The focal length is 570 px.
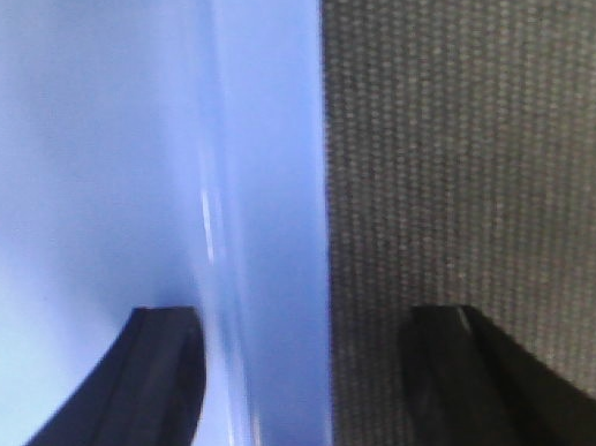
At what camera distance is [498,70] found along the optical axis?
10.6cm

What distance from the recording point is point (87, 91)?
0.108 meters

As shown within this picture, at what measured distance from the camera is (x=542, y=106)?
108mm

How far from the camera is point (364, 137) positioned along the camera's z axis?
11.2 cm

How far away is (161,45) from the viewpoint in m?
0.104

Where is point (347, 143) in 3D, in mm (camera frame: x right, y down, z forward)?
(10, -16, 113)

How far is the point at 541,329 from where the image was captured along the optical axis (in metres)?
0.125

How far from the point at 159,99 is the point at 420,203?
5.6 centimetres

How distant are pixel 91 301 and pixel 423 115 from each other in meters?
0.080

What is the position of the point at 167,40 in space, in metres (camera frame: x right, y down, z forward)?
(-0.024, -0.034, 0.104)

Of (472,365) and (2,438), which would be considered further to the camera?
(2,438)

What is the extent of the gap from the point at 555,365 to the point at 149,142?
0.324 ft

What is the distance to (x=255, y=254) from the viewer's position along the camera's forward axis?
0.352ft

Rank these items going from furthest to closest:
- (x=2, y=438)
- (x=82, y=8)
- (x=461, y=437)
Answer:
1. (x=2, y=438)
2. (x=82, y=8)
3. (x=461, y=437)

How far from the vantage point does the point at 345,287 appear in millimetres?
125

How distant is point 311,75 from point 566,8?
0.048 metres

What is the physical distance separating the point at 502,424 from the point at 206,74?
0.247 ft

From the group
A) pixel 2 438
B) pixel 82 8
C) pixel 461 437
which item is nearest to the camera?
pixel 461 437

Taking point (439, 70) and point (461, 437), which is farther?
point (439, 70)

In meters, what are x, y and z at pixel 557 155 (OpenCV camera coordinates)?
(0.051, -0.013, 0.112)

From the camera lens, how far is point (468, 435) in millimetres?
78
